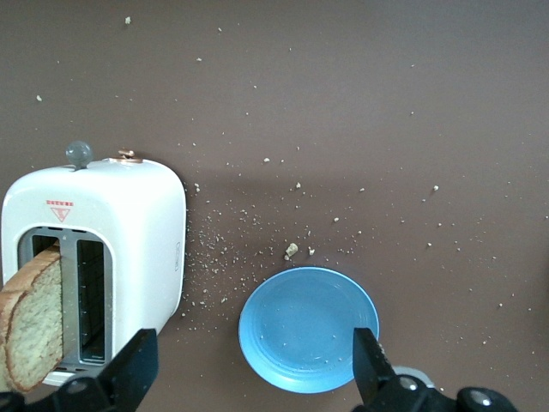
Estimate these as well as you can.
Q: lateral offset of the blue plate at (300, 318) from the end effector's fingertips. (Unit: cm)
4.4 centimeters to the right, roughly.
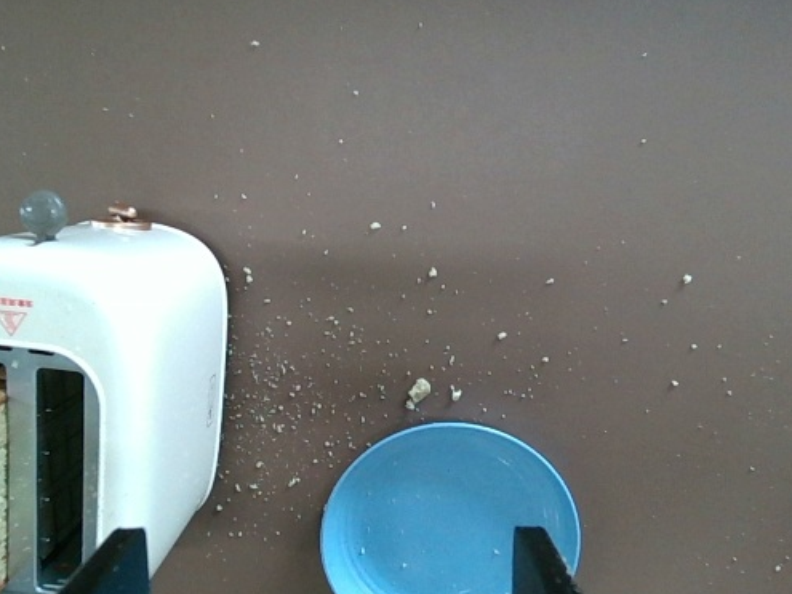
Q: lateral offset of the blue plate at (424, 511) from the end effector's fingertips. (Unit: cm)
5.1 centimeters to the right, roughly.
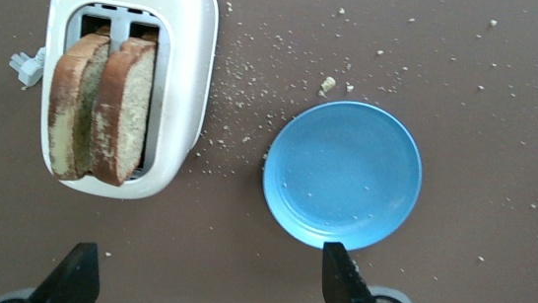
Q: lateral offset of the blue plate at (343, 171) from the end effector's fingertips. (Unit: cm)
14.9 centimeters to the right, roughly.
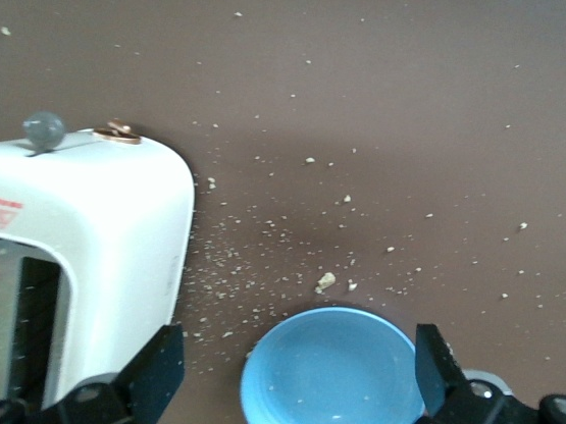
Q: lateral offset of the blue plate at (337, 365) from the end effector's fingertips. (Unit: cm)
2.2 centimeters to the right, roughly.
